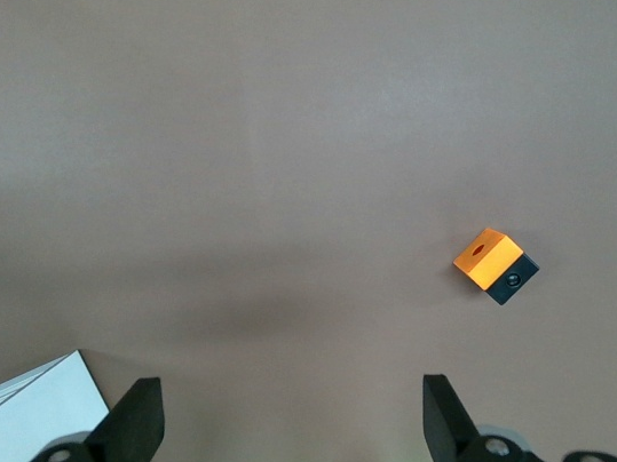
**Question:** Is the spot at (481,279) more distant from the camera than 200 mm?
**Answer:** yep

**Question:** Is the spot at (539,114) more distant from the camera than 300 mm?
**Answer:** yep

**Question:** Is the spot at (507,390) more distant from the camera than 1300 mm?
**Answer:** nope

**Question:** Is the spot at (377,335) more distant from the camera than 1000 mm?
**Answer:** nope

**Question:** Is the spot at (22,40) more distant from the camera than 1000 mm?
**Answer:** nope

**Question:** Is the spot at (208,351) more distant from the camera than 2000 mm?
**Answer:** nope

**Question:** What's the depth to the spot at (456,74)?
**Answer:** 602 mm

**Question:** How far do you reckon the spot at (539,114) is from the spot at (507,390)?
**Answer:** 414 mm

